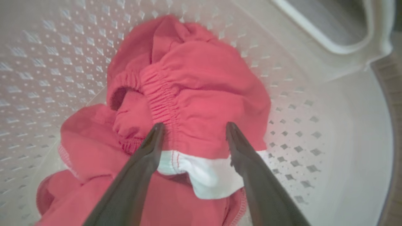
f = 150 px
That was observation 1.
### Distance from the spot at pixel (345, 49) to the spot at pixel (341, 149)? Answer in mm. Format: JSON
{"result_mm": 206}

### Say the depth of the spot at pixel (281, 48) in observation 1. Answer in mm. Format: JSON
{"result_mm": 151}

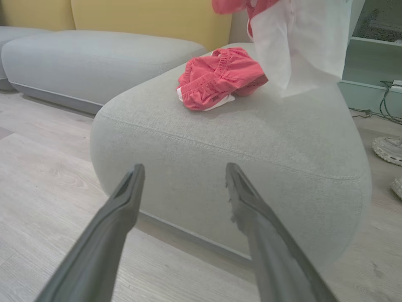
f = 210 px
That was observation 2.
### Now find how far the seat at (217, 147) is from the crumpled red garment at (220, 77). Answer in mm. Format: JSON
{"result_mm": 135}

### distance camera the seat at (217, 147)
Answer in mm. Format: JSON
{"result_mm": 373}

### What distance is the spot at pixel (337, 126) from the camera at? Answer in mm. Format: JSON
{"result_mm": 392}

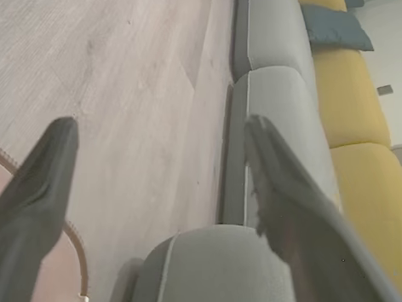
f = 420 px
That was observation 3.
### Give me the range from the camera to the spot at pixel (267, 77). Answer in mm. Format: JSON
{"result_mm": 1960}

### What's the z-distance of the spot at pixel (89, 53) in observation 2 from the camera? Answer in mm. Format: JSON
{"result_mm": 925}

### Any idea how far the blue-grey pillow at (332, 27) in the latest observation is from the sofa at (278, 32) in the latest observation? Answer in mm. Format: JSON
{"result_mm": 924}

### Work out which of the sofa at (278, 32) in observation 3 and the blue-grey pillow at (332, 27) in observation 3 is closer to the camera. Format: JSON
{"result": "sofa"}

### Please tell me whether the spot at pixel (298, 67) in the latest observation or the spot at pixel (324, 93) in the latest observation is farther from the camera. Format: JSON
{"result": "spot at pixel (324, 93) in the latest observation"}

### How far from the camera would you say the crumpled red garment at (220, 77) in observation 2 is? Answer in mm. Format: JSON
{"result_mm": 389}

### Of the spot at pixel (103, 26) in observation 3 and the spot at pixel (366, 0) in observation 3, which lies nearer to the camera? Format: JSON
{"result": "spot at pixel (103, 26) in observation 3"}

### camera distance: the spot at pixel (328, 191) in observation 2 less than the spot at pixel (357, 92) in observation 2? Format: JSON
{"result": true}

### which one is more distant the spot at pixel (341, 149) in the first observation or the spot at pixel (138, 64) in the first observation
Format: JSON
{"result": "spot at pixel (341, 149) in the first observation"}

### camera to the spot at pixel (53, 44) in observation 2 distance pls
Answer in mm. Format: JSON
{"result_mm": 1024}

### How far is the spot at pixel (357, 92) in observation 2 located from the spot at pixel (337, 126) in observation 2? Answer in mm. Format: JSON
{"result_mm": 1289}

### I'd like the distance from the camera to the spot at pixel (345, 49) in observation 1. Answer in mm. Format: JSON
{"result_mm": 304}

